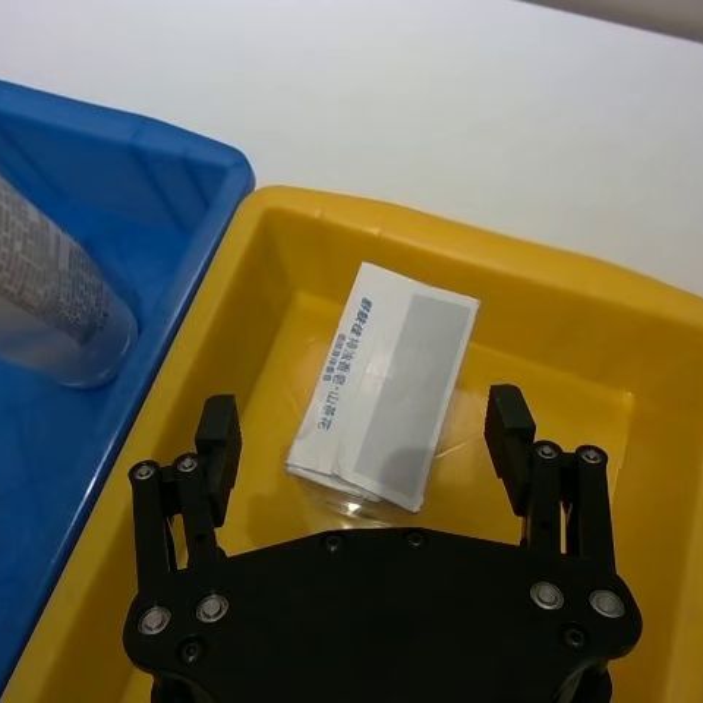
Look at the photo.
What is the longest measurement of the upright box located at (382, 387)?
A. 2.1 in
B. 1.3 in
A
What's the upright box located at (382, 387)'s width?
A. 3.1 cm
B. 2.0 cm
A
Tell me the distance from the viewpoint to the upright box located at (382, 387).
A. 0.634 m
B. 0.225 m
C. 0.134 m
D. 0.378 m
C
